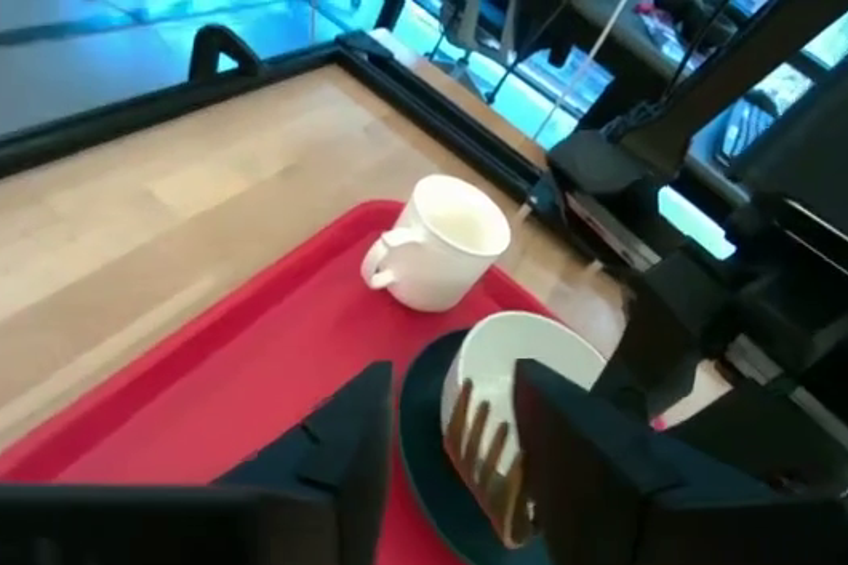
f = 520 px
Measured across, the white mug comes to 81 mm.
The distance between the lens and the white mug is 405 mm.
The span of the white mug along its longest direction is 118 mm.
